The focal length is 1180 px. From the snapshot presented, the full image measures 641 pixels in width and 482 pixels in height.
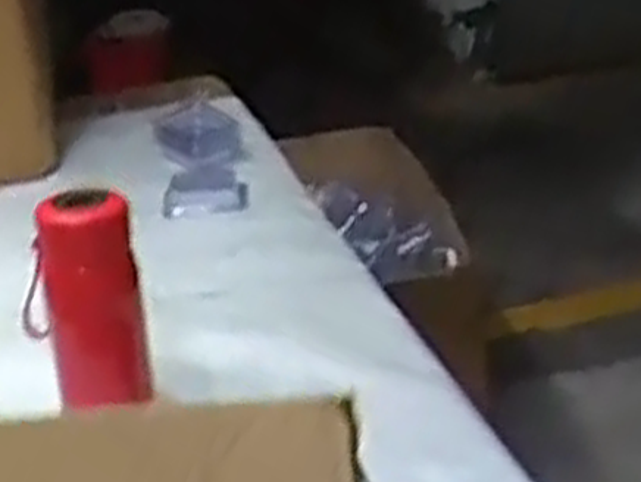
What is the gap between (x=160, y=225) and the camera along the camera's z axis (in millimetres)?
1290

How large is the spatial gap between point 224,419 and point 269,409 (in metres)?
0.01

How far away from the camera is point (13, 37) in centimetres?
127.3

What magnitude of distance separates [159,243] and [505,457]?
23.70 inches

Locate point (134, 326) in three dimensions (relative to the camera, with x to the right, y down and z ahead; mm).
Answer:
(-137, 63, 857)

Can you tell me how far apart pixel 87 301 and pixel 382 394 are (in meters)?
0.23

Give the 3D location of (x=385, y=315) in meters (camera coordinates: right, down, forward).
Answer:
(0.054, 0.062, 0.990)

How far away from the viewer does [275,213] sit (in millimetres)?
1249

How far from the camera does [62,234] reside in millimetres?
820

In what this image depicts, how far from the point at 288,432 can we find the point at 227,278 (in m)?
0.72

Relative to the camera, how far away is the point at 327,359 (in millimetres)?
959

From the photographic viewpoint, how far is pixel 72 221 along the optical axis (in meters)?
0.82

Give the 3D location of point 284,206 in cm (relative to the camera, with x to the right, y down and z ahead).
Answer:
(-3.9, -3.7, 126.5)

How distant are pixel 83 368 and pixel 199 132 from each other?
2.056 feet

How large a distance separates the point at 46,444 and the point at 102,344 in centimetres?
49.1

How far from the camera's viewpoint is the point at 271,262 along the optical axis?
111.0 cm

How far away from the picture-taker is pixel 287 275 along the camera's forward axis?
1.07 meters

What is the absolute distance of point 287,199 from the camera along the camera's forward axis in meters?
1.29
